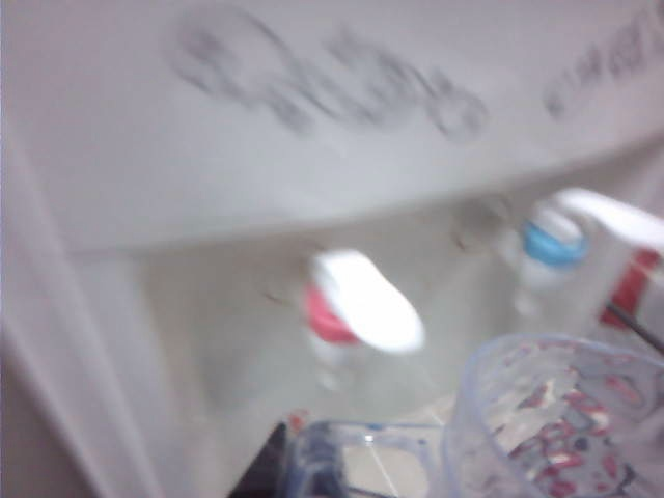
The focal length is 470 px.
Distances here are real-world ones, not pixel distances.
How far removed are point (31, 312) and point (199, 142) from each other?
6.2cm

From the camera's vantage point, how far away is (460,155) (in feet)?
0.48

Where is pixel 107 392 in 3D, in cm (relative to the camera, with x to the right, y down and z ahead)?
(-7.2, 4.4, 14.6)

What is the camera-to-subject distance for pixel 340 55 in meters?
0.11

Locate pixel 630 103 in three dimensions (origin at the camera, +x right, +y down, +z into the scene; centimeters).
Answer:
(10.4, -5.3, 16.9)

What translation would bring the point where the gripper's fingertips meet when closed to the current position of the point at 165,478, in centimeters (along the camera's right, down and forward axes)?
(-6.0, 5.2, 9.1)

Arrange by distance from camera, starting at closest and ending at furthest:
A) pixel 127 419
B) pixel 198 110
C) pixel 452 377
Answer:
pixel 198 110 < pixel 127 419 < pixel 452 377

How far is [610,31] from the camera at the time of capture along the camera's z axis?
0.14m

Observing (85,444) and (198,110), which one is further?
(85,444)

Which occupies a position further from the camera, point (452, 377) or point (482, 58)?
point (452, 377)

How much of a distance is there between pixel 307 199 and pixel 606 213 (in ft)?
0.39

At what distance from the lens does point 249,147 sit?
115 millimetres

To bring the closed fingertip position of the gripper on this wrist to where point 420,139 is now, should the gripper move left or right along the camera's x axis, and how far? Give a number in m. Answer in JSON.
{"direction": "right", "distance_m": 0.032}

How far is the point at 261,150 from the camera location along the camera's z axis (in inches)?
4.60

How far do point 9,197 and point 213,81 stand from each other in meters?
0.05

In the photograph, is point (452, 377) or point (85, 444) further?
point (452, 377)

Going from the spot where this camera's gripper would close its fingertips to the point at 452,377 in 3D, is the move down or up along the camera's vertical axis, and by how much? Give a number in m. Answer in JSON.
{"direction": "down", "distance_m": 0.051}

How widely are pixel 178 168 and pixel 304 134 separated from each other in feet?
0.10

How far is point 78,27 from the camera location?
0.09m

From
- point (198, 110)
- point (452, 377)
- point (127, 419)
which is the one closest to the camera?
point (198, 110)

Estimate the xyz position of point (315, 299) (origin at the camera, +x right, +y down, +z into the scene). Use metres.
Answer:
(-0.009, 0.017, 0.162)

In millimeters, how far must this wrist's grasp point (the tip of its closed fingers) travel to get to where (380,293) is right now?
52

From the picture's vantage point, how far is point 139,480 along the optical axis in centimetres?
18.1

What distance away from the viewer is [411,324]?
126 millimetres

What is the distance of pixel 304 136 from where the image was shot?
0.12 metres

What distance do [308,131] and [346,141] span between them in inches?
0.46

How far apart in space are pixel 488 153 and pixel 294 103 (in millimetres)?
69
